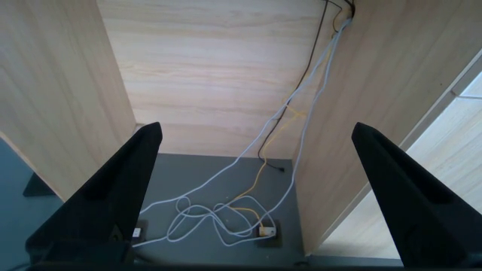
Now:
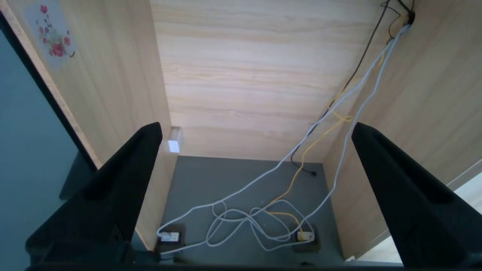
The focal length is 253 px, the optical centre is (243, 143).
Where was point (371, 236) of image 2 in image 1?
[323, 230]
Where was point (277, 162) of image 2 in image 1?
[246, 158]
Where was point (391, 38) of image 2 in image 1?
[335, 31]
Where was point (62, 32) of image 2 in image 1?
out of view
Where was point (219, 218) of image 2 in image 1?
[182, 214]
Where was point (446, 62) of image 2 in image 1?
[376, 54]
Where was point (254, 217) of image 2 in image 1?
[216, 212]
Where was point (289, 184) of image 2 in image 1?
[256, 180]
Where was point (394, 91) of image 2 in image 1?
[340, 85]
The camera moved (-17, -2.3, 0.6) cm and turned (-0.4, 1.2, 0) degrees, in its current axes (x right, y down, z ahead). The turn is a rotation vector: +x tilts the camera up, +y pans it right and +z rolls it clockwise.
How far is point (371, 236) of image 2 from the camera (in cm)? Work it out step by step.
Match in image 1: (323, 230)
Lens distortion: small
With the camera's turn undone = (323, 230) rotated by (0.4, -1.2, 0) degrees = (317, 227)
Parallax in x = 317 − 371 = -54 px
Pixels from centre = 317 − 243 = 74 px
Depth = (focal length × move right − pixels from centre × move ahead) ÷ parallax = (253 × (-17) − 74 × 0.6) ÷ (-54) = (-4301 − 44.4) ÷ (-54) = -4345.4 ÷ (-54) = 80.5 cm
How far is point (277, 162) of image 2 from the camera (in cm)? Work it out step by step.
Match in image 1: (246, 158)
Lens distortion: small
With the camera's turn undone = (246, 158) rotated by (0.4, -1.2, 0) degrees = (241, 156)
Parallax in x = 241 − 277 = -36 px
Pixels from centre = 241 − 243 = -2 px
Depth = (focal length × move right − pixels from centre × move ahead) ÷ parallax = (253 × (-17) − (-2) × 0.6) ÷ (-36) = (-4301 − (-1.2)) ÷ (-36) = -4299.8 ÷ (-36) = 119.4 cm
